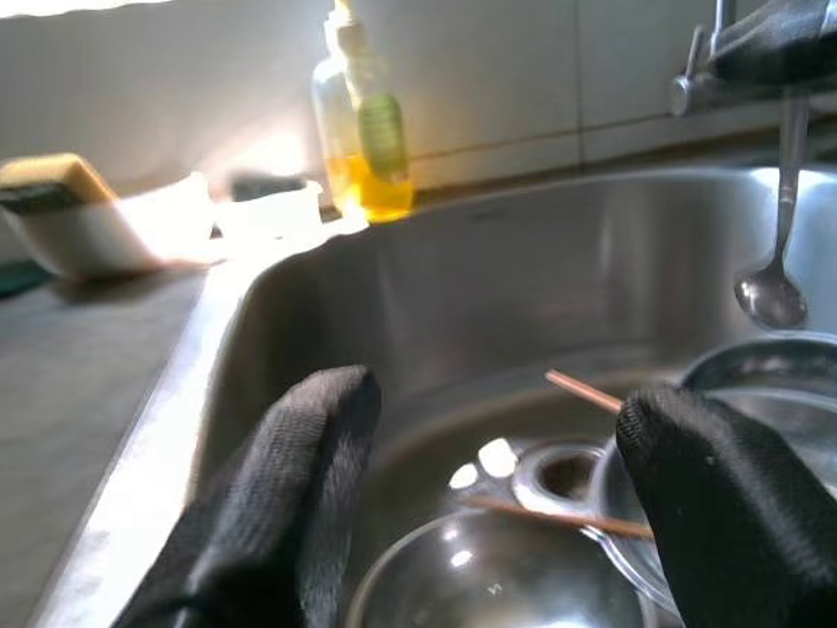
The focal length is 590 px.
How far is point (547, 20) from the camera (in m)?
0.529
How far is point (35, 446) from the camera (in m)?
0.225
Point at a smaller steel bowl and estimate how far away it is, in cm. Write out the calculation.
Position in the image: (500, 611)
Edge pixels: (354, 599), (645, 599)
Size in pixels = 645 − 354 = 291 px
Actual size ≈ 14.7 cm
Distance from the camera = focal length × actual size ÷ size in pixels = 590 × 14.7 ÷ 291 = 29.8 cm
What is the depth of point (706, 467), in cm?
7.4
